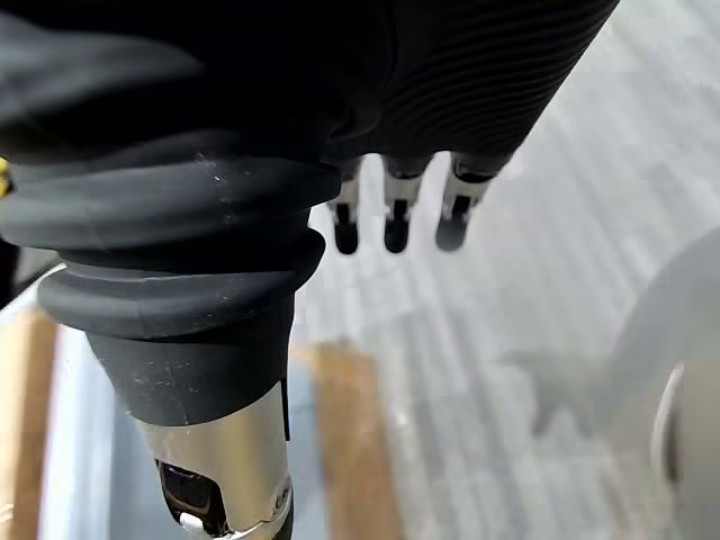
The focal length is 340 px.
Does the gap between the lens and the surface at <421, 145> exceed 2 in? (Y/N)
Y
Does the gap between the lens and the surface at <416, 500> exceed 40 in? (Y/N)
N
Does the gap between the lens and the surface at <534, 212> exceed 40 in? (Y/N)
N
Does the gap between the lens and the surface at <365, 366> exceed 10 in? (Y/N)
Y
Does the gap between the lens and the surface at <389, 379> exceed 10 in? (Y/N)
Y
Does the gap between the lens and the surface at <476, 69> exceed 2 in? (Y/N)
Y
